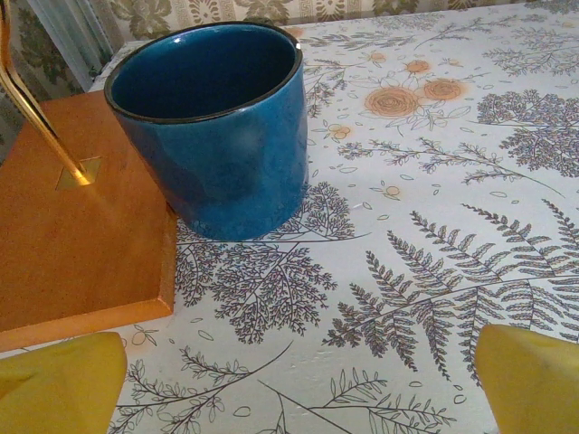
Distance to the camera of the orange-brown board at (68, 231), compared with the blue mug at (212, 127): farther.
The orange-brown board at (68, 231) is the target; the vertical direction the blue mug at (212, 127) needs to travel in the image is down.
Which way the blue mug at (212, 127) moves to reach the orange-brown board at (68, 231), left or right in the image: left.
